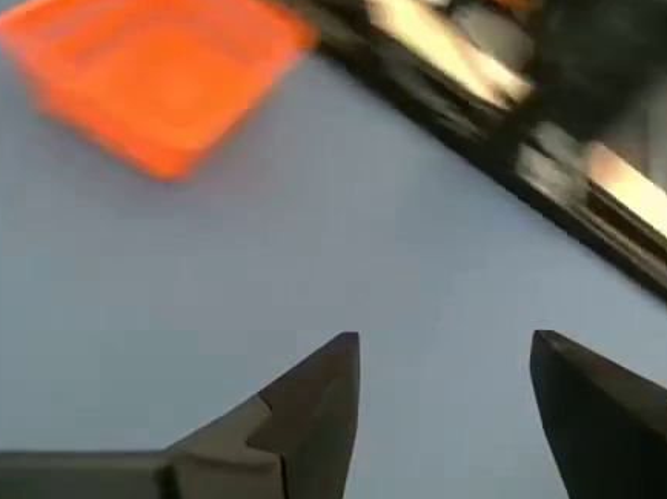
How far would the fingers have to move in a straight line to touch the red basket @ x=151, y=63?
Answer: Roughly 363 mm
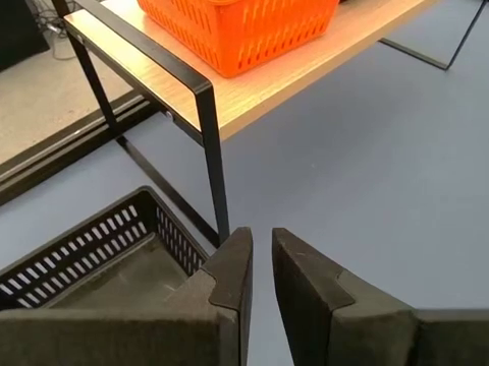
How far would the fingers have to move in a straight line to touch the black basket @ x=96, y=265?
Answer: Roughly 226 mm
